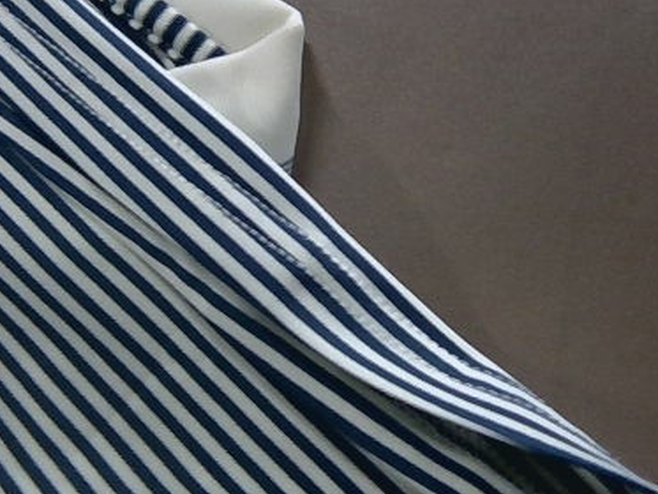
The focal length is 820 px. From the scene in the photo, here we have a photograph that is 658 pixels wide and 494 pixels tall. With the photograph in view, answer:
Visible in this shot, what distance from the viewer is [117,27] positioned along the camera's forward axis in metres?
0.22

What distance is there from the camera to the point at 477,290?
19.9cm

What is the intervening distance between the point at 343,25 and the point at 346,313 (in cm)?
7.9

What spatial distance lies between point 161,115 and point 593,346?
116 millimetres

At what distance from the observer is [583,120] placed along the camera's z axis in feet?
0.67

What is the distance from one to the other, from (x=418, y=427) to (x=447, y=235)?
4.7cm

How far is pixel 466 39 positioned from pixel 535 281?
2.55 inches

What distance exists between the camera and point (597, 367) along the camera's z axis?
0.631 ft

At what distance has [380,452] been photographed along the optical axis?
7.23 inches

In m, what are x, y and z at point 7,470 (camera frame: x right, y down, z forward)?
(-0.076, 0.053, 0.193)

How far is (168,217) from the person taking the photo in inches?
7.59

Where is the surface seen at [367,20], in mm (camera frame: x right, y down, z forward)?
(10, -60, 215)

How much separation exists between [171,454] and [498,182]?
10.2 cm

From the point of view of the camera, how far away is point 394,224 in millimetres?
204

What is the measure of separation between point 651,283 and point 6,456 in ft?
0.52

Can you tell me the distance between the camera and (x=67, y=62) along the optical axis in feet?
0.66

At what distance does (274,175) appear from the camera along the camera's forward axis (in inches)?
7.58

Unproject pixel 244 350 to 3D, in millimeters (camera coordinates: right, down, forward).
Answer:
(-20, 24, 193)
